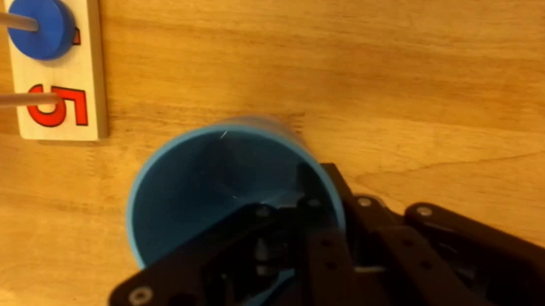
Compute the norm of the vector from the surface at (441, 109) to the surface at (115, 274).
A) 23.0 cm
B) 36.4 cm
A)
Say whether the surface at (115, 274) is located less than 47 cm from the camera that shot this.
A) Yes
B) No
A)
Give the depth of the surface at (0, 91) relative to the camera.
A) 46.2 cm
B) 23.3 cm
B)
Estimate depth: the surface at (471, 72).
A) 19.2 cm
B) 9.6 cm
A)
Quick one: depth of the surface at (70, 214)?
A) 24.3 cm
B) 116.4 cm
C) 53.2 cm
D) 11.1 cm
A)
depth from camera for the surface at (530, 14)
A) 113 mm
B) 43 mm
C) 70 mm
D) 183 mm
D)
